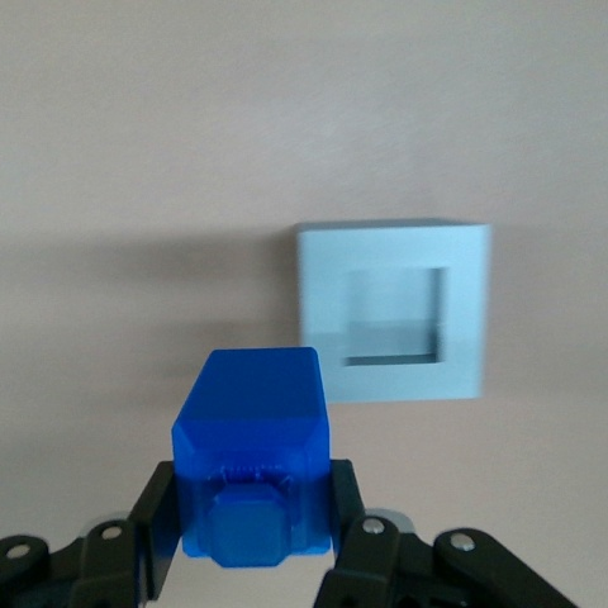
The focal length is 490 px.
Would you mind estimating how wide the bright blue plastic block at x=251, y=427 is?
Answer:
Approximately 1.8 in.
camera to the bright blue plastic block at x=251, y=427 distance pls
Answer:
Approximately 5.7 in.
